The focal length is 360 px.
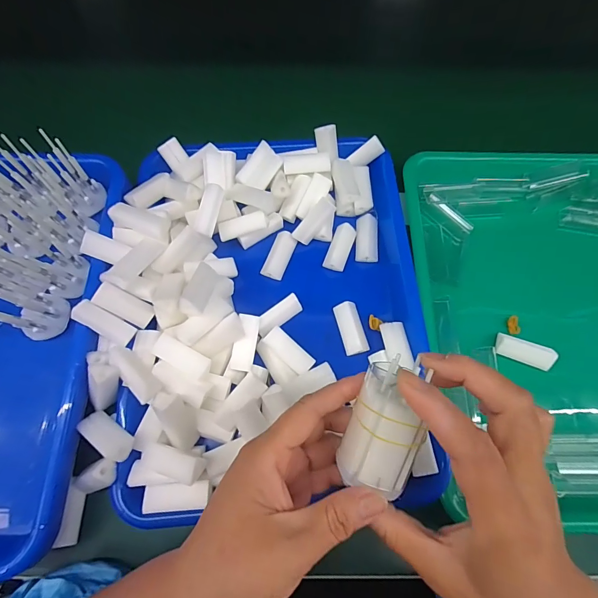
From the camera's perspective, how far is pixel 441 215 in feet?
1.167

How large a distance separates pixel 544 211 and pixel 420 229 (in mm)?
146

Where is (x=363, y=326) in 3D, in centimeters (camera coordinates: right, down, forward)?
(5.8, 2.5, 32.3)

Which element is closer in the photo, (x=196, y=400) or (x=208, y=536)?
(x=208, y=536)

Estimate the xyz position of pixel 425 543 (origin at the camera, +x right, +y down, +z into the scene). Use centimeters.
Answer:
(6.3, 12.2, 17.8)

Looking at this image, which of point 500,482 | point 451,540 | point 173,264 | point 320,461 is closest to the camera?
point 500,482

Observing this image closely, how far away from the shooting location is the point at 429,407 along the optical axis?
0.157 meters

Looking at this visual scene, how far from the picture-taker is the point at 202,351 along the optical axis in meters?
0.282

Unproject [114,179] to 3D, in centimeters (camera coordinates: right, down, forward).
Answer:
(-17.1, -11.0, 33.0)

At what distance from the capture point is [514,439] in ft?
0.526

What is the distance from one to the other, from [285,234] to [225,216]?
5.8 centimetres

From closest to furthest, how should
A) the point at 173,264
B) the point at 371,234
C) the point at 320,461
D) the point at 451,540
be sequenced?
the point at 451,540
the point at 320,461
the point at 173,264
the point at 371,234

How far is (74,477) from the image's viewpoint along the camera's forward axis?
0.869ft

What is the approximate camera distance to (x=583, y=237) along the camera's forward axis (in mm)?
365

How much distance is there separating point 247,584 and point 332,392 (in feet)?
0.313

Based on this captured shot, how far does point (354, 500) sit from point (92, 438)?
7.75 inches

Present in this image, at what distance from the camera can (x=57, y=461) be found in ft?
0.833

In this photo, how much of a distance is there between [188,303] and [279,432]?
0.405ft

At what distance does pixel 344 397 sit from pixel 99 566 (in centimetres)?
22.4

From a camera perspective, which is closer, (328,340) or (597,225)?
(328,340)

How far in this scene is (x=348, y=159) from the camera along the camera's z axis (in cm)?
35.6

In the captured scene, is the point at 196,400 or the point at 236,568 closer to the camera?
the point at 236,568

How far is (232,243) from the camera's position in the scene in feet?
1.146
